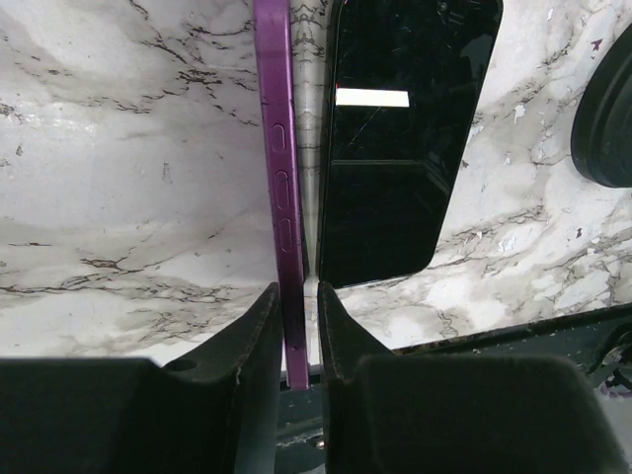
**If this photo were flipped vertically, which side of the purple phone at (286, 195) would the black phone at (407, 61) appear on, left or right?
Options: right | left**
right

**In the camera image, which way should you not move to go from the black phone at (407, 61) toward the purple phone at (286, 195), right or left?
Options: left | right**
right

